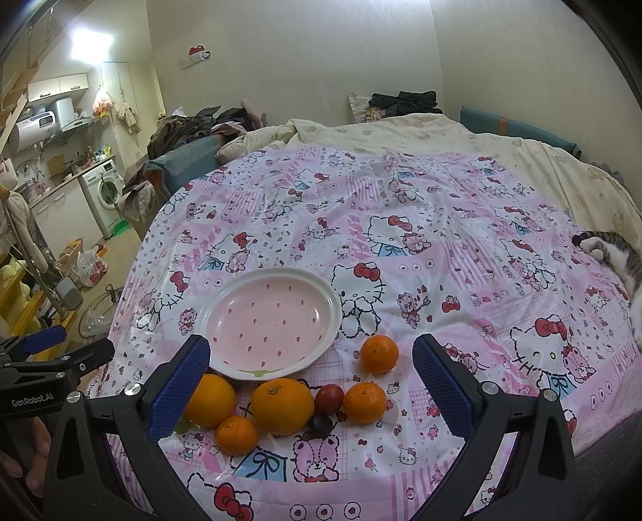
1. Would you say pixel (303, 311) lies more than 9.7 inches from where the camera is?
yes
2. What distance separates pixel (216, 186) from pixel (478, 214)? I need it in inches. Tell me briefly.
About 26 inches apart.
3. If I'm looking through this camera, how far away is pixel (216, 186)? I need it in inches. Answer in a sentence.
It's 25 inches away.
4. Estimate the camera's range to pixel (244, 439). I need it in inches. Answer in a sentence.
That's 7 inches.
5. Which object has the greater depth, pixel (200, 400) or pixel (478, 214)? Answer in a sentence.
Pixel (478, 214) is the more distant one.
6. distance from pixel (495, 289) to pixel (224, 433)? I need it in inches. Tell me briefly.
Estimated: 15 inches.
